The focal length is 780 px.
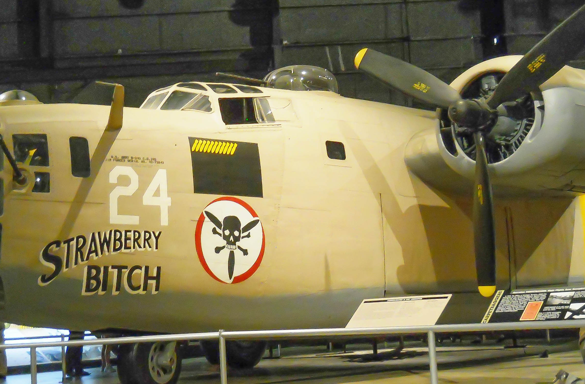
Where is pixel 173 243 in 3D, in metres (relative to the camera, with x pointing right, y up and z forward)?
(-1.40, -0.61, 9.18)

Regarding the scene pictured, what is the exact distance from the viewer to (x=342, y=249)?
1052 centimetres

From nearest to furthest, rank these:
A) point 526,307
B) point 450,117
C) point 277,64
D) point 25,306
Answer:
point 526,307
point 25,306
point 450,117
point 277,64

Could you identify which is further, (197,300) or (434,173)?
(434,173)

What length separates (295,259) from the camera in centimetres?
1002

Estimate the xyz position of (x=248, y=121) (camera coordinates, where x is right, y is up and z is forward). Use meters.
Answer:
(-0.57, 0.92, 10.18)

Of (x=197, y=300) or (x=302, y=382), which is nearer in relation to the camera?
(x=197, y=300)

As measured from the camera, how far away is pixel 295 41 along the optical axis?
72.7 ft

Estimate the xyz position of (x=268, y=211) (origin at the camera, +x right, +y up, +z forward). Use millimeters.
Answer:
(-303, -242, 9887)

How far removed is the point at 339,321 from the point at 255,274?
1.61 meters

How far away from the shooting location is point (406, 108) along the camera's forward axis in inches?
509

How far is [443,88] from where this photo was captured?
10.5m

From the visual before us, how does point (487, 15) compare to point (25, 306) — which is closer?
point (25, 306)

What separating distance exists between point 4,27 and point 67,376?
11.8 m

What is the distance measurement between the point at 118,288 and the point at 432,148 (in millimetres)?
4919

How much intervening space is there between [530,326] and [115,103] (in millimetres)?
5059

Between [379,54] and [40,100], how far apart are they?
1329 cm

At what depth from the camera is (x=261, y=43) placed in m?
22.4

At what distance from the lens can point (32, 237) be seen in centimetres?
843

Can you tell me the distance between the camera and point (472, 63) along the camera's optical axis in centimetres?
2265

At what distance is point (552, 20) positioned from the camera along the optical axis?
2270cm

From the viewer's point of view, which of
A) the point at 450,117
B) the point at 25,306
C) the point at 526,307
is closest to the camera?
the point at 526,307

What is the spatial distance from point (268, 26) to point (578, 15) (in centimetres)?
1344
